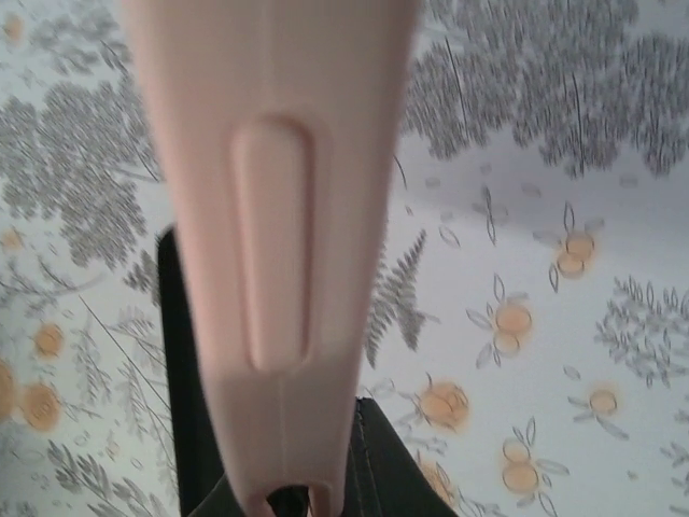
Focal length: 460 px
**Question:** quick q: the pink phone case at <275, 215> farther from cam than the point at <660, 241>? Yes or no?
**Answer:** No

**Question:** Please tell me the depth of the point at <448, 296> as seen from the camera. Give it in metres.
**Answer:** 0.194 m

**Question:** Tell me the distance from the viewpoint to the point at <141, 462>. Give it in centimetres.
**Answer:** 23.3 cm

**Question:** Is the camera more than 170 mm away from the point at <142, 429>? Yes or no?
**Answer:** Yes

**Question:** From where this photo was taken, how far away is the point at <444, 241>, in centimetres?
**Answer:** 19.5 cm

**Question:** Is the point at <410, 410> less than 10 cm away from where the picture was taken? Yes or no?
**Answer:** No

